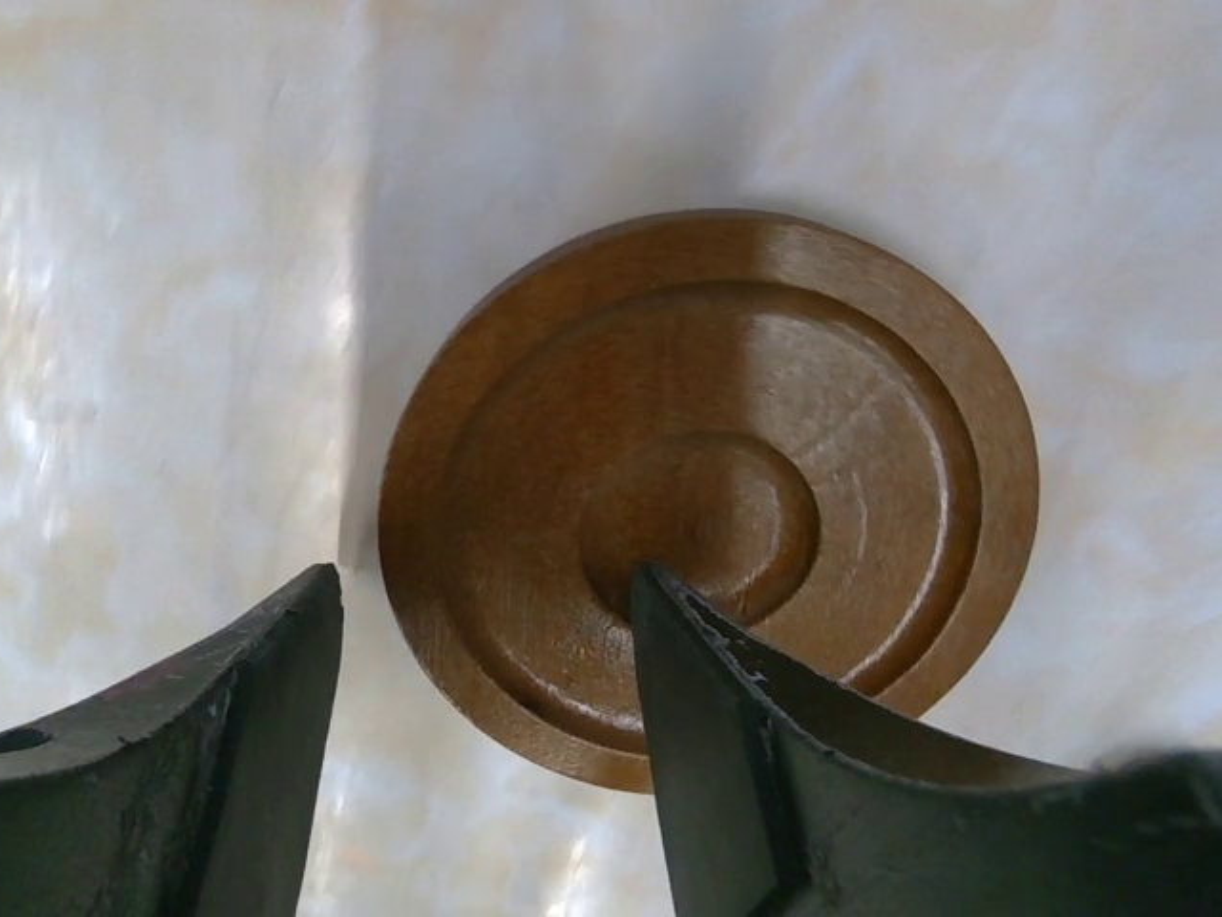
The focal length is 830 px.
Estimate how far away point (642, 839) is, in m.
0.181
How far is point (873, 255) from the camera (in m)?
0.125
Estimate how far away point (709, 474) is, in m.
0.142
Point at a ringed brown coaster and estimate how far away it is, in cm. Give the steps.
Position in the image: (716, 402)
Edges: (384, 576), (1022, 398)
Size in pixels = √((1022 − 384)² + (576 − 398)²) = 662 px
True size ≈ 11.2 cm
Distance = focal length × true size / size in pixels = 830 × 11.2 / 662 = 14.0 cm
